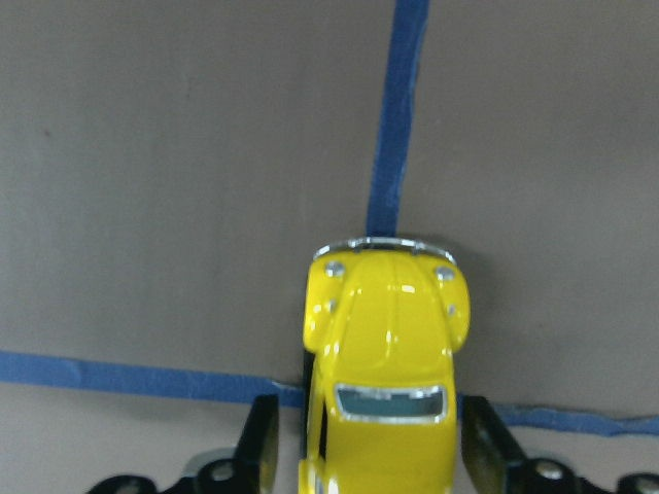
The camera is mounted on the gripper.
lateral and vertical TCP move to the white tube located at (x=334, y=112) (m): no white tube in view
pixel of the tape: (x=396, y=113)
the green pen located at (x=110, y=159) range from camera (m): not found
